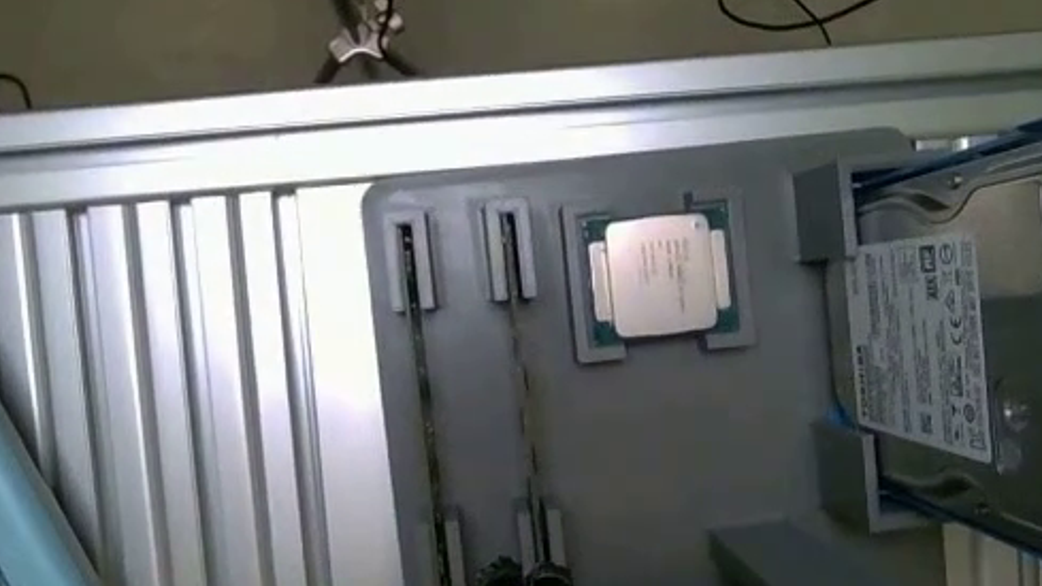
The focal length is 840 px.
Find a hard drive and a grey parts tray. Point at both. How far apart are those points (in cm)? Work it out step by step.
Hard drive: at (983, 333), depth ≈ 21.5 cm
Grey parts tray: at (672, 440), depth ≈ 31.3 cm
Difference across the image ≈ 6.7 cm
Depth difference = 31.3 - 21.5 = 9.8 cm
Distance = sqrt(difference across the image^2 + depth difference^2) = sqrt(6.7^2 + 9.8^2) = 11.9 cm
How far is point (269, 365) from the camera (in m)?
0.322
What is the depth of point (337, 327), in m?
0.320
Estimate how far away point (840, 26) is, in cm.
117.6
